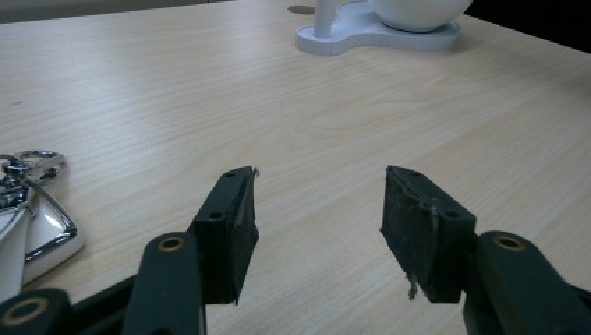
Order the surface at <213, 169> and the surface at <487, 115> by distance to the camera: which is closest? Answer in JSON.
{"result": "surface at <213, 169>"}
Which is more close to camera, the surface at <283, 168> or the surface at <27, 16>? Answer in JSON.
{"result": "surface at <283, 168>"}
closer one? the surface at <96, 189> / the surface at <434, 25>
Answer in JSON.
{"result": "surface at <96, 189>"}
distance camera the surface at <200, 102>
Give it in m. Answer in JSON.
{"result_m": 0.247}
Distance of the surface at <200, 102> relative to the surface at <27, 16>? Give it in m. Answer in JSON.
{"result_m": 1.505}
